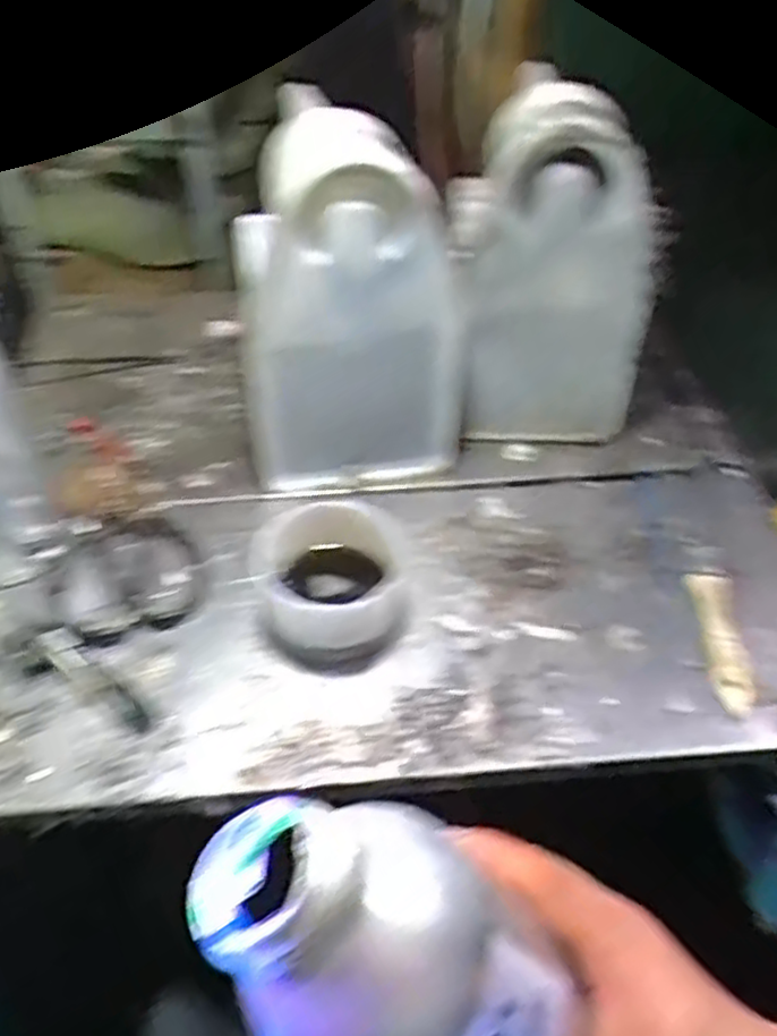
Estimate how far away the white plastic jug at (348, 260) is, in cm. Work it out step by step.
Endpoints: (306, 83), (337, 488)
True span ≈ 29.2 cm
Span in the image = √((337 − 306)² + (488 − 83)²) = 406 px
Focal length ≈ 830 px
Distance from the camera = focal length × true span / span in the image = 830 × 29.2 / 406 = 59.7 cm
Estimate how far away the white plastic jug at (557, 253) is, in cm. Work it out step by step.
Endpoints: (545, 66), (574, 442)
True span ≈ 28.4 cm
Span in the image = √((574 − 545)² + (442 − 66)²) = 377 px
Distance from the camera = focal length × true span / span in the image = 830 × 28.4 / 377 = 62.5 cm
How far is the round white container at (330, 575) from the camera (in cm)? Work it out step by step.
Endpoints: (329, 501), (329, 669)
True span ≈ 11.2 cm
Span in the image = 669 − 501 = 168 px
Distance from the camera = focal length × true span / span in the image = 830 × 11.2 / 168 = 55.3 cm
